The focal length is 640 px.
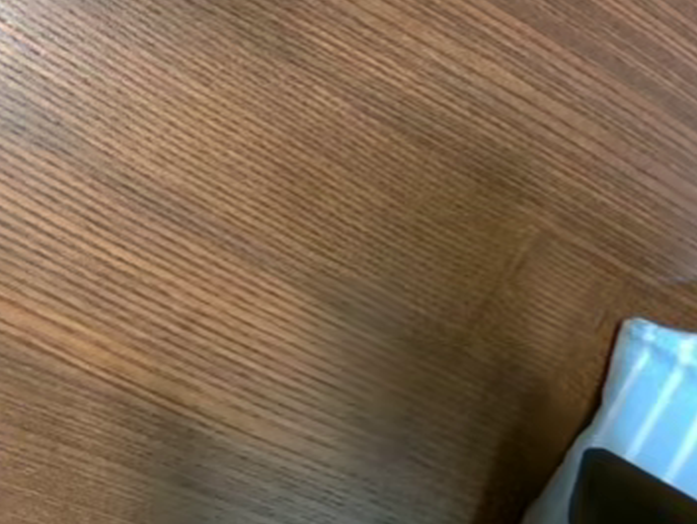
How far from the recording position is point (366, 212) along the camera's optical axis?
0.182 metres

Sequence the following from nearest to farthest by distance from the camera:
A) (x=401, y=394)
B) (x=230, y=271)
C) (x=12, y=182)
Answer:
1. (x=12, y=182)
2. (x=230, y=271)
3. (x=401, y=394)

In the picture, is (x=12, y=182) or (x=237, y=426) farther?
(x=237, y=426)

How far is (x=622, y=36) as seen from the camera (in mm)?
191

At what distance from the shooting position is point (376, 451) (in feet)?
0.657

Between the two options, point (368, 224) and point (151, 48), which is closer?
point (151, 48)

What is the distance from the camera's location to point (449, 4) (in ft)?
0.574

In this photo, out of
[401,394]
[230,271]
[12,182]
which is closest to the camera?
[12,182]

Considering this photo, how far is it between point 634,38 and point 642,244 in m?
0.062

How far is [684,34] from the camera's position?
0.642 feet

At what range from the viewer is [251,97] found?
16.6 cm

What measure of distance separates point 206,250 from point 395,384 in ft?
0.232

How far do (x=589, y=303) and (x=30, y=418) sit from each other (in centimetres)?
17.0

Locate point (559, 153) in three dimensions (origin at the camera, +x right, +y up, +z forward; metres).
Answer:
(0.061, 0.032, 0.194)

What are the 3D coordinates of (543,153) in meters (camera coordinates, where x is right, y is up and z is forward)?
(0.056, 0.032, 0.192)

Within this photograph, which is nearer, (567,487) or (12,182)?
(12,182)

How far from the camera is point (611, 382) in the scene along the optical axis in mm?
217

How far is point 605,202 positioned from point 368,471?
10.9cm

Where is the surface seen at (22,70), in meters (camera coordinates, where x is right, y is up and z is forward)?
(-0.080, 0.047, 0.149)

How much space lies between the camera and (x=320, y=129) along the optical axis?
0.173 meters

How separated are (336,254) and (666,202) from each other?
0.105 metres

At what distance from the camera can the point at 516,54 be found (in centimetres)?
18.3
